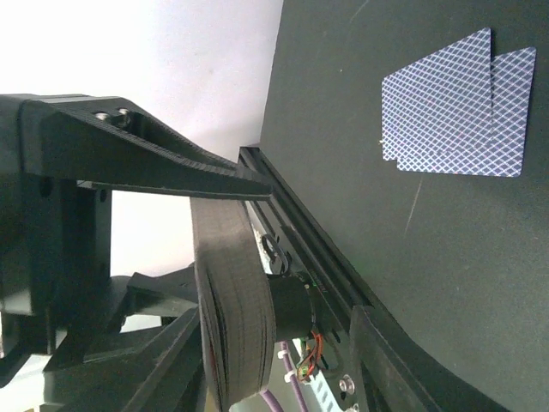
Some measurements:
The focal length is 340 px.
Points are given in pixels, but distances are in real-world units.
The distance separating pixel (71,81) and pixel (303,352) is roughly forty-five centimetres.
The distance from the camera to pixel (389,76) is twenty-five centimetres.
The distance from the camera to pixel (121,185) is ten centimetres.
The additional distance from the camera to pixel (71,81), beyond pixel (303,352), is nine centimetres.
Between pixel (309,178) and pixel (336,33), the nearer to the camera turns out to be pixel (336,33).
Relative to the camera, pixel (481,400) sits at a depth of five centimetres.
